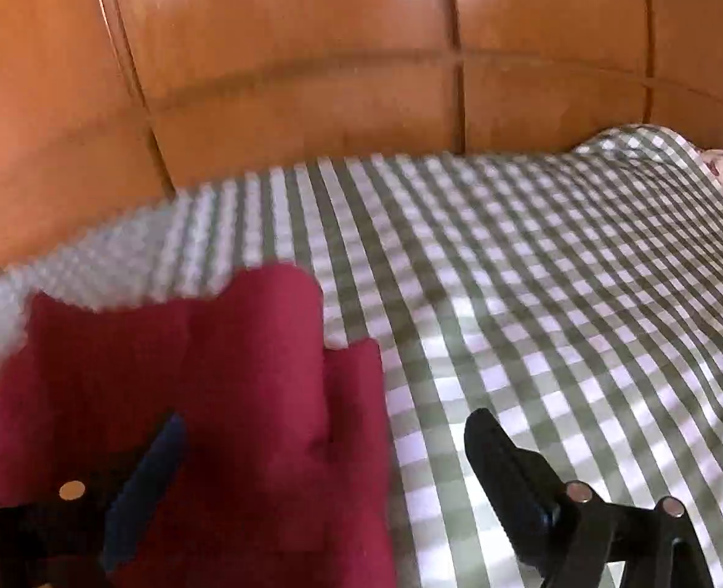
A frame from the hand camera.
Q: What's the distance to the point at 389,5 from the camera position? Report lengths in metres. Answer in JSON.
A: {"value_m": 0.356}
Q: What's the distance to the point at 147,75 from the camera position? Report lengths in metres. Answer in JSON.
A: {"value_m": 0.341}
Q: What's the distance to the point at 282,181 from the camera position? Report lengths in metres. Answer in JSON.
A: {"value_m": 0.409}
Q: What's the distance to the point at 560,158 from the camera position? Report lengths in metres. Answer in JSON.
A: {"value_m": 0.434}
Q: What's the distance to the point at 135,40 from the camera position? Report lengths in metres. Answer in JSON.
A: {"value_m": 0.309}
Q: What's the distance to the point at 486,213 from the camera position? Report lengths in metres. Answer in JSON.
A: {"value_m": 0.335}
